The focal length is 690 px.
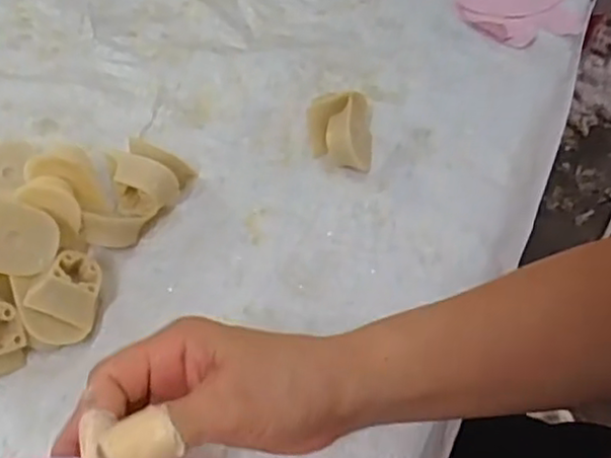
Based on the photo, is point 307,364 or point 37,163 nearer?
point 307,364

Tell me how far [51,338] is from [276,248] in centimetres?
15.3

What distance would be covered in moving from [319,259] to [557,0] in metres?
0.34

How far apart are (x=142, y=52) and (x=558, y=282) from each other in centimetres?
37.8

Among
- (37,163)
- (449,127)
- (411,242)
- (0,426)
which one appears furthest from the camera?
(449,127)

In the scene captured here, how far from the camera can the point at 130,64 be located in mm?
551

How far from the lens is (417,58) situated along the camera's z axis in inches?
22.28

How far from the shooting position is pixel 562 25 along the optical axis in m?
0.59

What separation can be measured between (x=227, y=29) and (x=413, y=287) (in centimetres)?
27.5

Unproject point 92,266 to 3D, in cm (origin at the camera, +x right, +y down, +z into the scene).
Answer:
(-13.1, 2.4, 41.9)

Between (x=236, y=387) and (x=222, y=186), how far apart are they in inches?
9.20

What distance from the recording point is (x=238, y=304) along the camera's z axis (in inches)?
17.20

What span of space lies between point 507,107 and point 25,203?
35.4 centimetres

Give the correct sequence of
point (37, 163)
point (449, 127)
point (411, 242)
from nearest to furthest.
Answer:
point (37, 163), point (411, 242), point (449, 127)

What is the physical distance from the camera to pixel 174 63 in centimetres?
55.4

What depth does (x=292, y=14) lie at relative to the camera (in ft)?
1.95

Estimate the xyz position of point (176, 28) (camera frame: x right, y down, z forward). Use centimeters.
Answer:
(-10.7, -16.5, 57.8)

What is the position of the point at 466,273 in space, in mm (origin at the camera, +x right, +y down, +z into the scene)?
(105, 30, 456)

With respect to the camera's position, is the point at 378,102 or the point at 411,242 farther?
the point at 378,102

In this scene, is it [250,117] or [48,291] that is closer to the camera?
[48,291]

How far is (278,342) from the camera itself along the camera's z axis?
30.7 centimetres

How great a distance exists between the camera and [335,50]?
0.56 metres

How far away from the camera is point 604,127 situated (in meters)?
1.50
